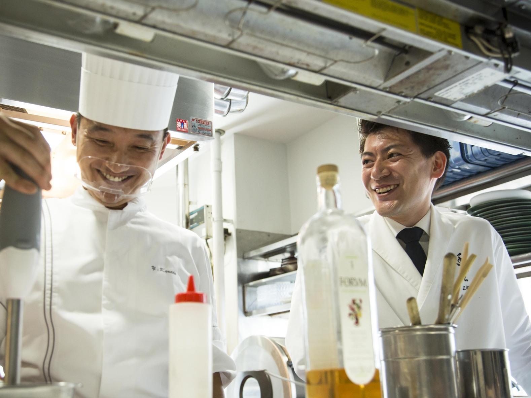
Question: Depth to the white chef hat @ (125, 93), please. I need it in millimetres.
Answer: approximately 1680 millimetres

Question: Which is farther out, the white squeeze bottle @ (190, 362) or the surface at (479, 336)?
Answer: the surface at (479, 336)

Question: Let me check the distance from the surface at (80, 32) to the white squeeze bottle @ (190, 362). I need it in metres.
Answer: approximately 0.481 metres

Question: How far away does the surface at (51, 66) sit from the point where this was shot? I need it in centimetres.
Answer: approximately 207.5 centimetres

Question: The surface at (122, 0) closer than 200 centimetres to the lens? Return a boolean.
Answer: true

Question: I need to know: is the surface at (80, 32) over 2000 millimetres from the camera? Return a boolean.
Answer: false

